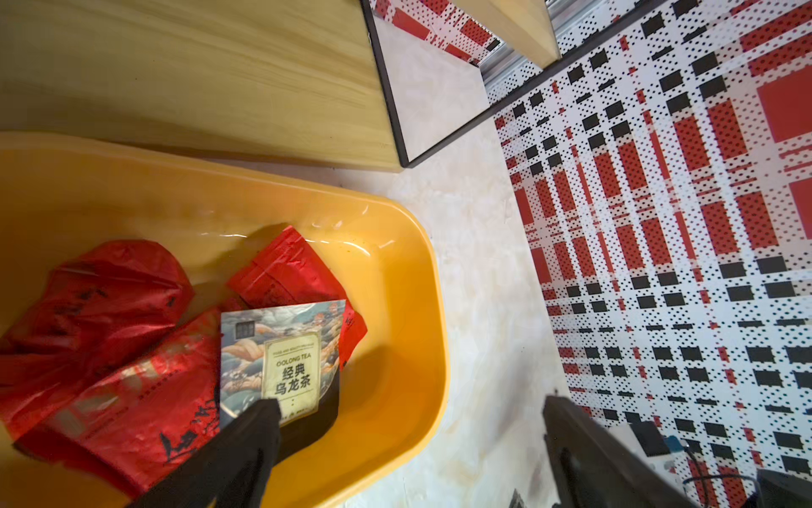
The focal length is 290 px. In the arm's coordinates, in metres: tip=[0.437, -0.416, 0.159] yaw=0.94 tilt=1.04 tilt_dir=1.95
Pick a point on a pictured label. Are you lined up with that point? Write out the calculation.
Pictured label: at (285, 364)
Spot straight below the gripper: (285, 391)
Gap right in the image ≈ -0.003 m
Gap up in the image ≈ 0.015 m
Image right, in the arm's axes = (cos(yaw), sin(yaw)) = (cos(0.94), sin(0.94)) = (0.590, 0.808)
Image up, in the arm's axes = (-sin(yaw), cos(yaw)) = (-0.808, 0.590)
Move = gap right × image right + gap up × image up = -0.003 × (0.590, 0.808) + 0.015 × (-0.808, 0.590) = (-0.014, 0.006) m
Target = tip + move = (0.437, -0.416) + (-0.014, 0.006) = (0.423, -0.410) m
Distance to move = √((-0.014)² + 0.006²) = 0.015 m
Lined up (within 0.02 m)? 0.015 < 0.02, so yes
